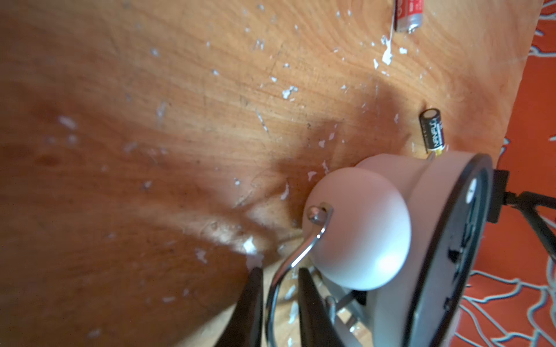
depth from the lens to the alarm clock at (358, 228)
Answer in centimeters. The camera is 7.5 cm from the alarm clock at (358, 228).
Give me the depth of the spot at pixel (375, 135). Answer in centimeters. The camera is 13.4 cm from the spot at pixel (375, 135).
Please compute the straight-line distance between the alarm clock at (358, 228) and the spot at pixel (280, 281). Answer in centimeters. They're about 3.9 cm apart.
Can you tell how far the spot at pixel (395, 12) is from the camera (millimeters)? Estimated at 122 mm.
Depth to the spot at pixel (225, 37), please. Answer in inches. Looks like 2.7 in.
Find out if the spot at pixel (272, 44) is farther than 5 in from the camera No
